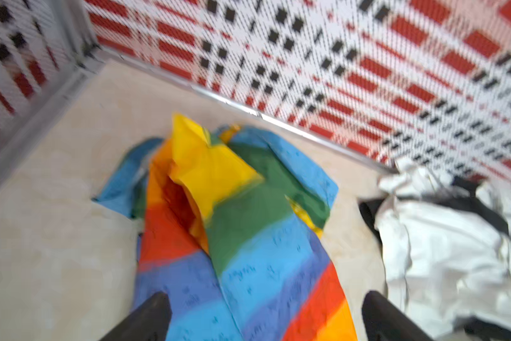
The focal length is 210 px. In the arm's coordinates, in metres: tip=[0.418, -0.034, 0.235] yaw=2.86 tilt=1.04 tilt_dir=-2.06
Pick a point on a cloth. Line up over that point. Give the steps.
Cloth: at (233, 254)
Going straight down, the gripper lands at: (213, 313)
Offset right in the picture ≈ 0.010 m
Offset up in the picture ≈ 0.049 m
Picture right, in the arm's axes = (cos(yaw), sin(yaw)) = (cos(2.86), sin(2.86)) = (-0.961, 0.278)
Picture up, in the arm's axes = (-sin(yaw), cos(yaw)) = (-0.278, -0.961)
Move = offset right · picture right + offset up · picture up = 0.010 · (-0.961, 0.278) + 0.049 · (-0.278, -0.961) = (-0.023, -0.044) m
Goal = tip + move = (0.418, -0.034) + (-0.023, -0.044) = (0.395, -0.078) m
Distance to move = √((-0.023)² + (-0.044)²) = 0.050 m
Lined up before moving (within 0.02 m)? 0.050 ≥ 0.02, so no
